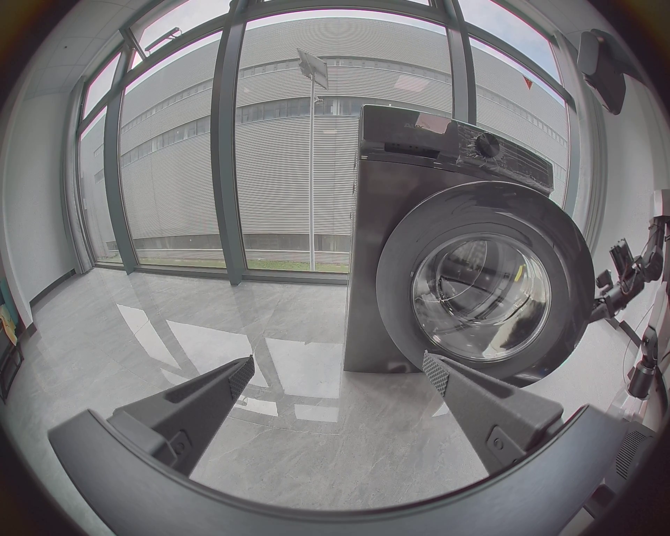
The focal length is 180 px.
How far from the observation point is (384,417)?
1.604 ft

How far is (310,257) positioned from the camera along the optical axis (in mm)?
1277

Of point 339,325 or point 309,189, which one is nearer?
point 339,325

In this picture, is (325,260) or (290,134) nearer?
(290,134)

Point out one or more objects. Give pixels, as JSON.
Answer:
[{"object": "door", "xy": [484, 287]}]

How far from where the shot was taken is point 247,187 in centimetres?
108.2

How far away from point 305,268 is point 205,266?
87.7 centimetres

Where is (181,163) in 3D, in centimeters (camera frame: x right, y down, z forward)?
(-112.7, -77.2, 97.3)

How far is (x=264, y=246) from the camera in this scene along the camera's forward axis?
1.262m

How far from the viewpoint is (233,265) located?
1168mm

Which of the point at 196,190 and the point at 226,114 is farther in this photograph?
the point at 196,190

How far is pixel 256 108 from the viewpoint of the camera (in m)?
0.855

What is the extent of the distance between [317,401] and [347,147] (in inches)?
49.52

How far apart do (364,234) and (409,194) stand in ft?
0.444

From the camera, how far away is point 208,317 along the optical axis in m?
0.895

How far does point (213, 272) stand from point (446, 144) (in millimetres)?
1594

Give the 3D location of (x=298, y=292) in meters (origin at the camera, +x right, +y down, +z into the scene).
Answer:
(-0.237, 0.163, 1.182)

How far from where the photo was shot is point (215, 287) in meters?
1.180
